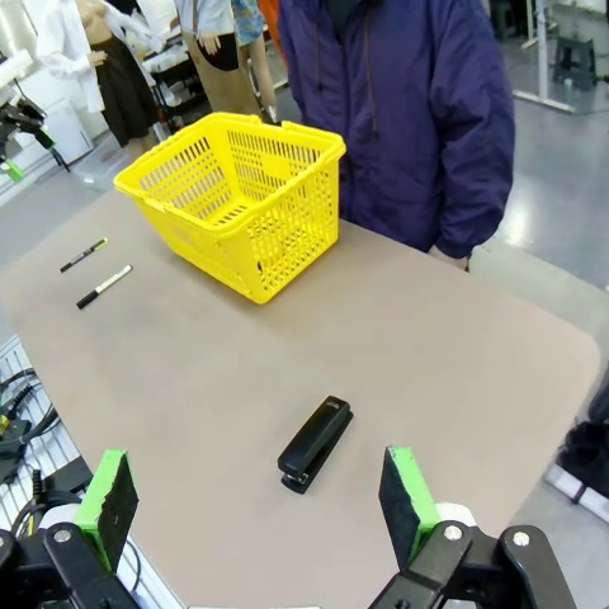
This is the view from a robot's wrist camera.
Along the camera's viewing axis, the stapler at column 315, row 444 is 50 cm out.
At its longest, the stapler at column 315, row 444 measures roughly 12 cm.
